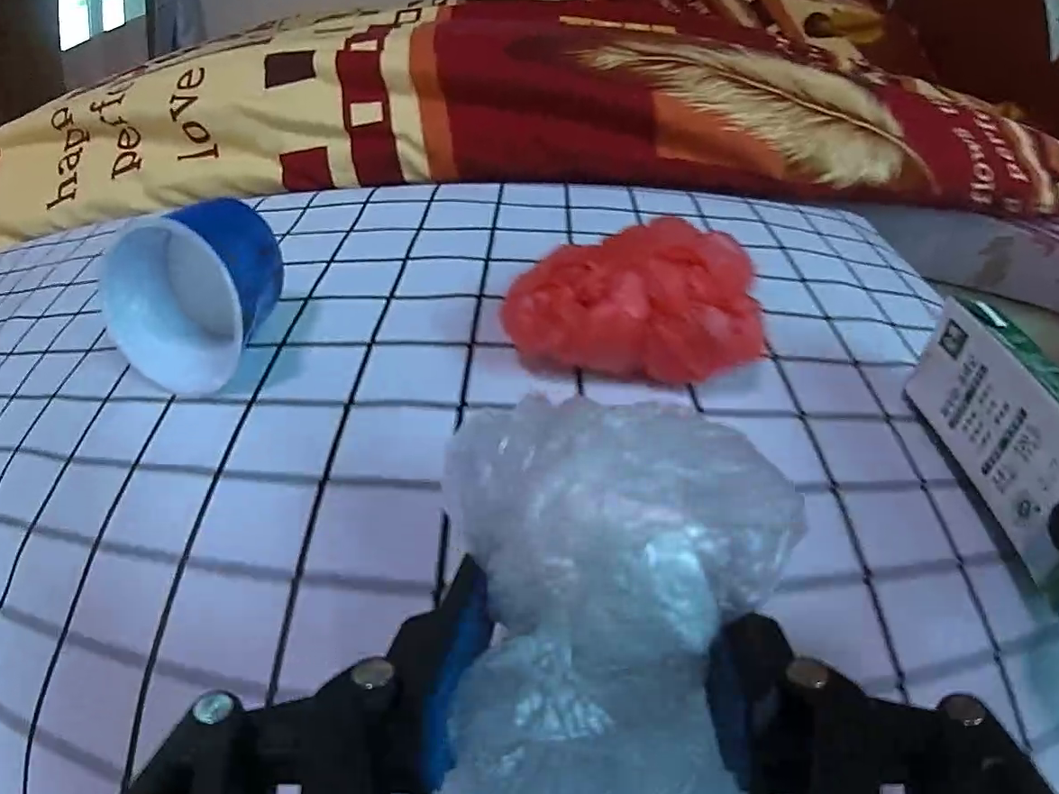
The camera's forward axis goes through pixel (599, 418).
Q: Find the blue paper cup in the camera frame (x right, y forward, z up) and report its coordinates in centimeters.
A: (-18.1, 19.7, 6.3)
